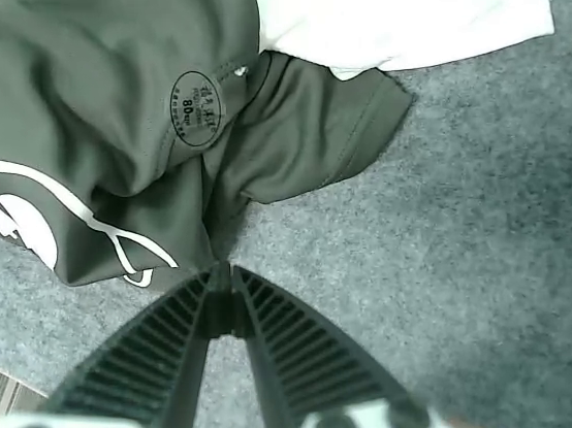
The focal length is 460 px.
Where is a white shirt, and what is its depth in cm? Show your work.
Position in the image: (383, 0)
Edge pixels: (260, 14), (551, 14)
Apparent span = 551 - 260 = 291 px
Real span ≈ 13.8 cm
Depth = focal length × real span / apparent span = 460 × 13.8 / 291 = 21.8 cm
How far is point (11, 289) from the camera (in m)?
0.283
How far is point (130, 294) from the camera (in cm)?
26.8
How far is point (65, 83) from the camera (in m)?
0.190
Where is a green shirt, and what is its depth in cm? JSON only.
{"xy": [83, 104], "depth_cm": 19.3}
